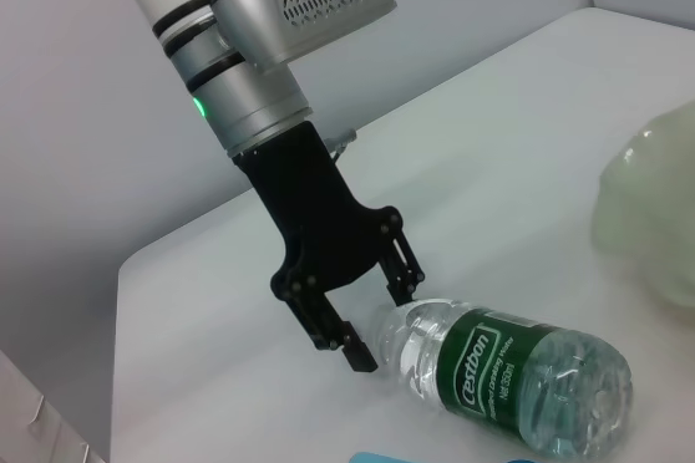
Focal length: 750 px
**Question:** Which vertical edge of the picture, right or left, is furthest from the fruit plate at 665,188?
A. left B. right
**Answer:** A. left

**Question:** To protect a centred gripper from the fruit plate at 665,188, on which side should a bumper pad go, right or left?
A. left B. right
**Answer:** B. right

